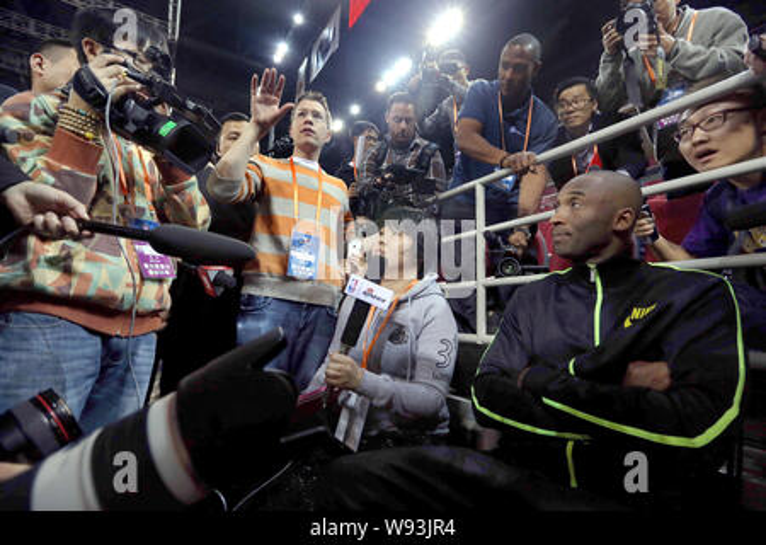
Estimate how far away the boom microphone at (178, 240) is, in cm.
53.2
